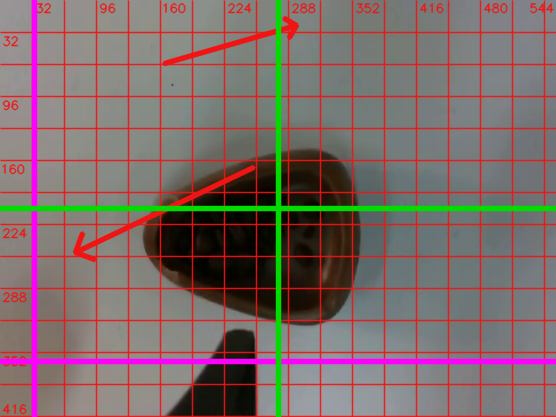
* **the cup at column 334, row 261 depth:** 0.232 m
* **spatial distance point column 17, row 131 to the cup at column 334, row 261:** 0.165 m
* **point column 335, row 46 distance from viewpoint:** 0.247 m
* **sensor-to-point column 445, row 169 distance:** 0.246 m
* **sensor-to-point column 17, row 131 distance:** 0.259 m
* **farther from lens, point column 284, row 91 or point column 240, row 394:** Point column 284, row 91
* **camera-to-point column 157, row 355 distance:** 0.259 m
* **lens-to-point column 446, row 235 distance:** 0.247 m
